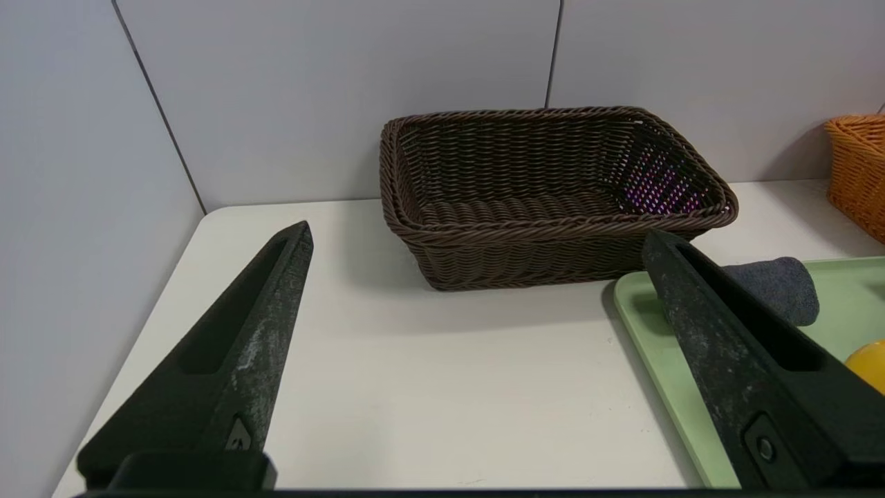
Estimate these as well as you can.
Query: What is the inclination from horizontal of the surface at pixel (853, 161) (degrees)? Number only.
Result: 65
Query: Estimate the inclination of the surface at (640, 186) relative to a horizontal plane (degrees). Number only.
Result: 75
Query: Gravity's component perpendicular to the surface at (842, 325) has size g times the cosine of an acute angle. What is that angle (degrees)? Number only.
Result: 0
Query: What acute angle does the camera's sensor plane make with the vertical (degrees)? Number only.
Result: 41
